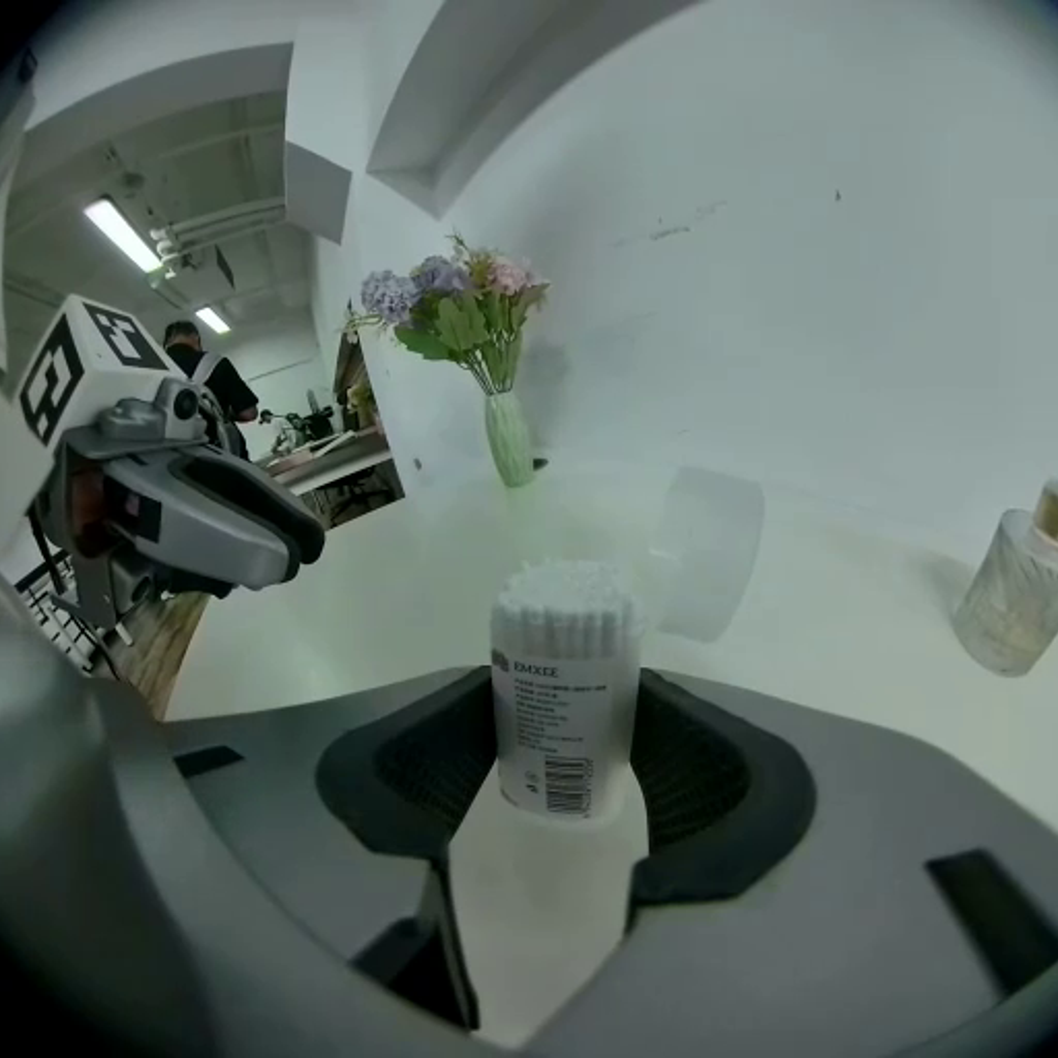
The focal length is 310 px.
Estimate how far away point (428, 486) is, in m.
0.783
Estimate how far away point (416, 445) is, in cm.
73.1
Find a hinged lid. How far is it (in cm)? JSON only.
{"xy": [709, 544], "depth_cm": 24.7}
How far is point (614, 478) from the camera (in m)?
0.401
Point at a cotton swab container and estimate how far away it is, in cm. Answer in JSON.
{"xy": [565, 680], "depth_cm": 7.4}
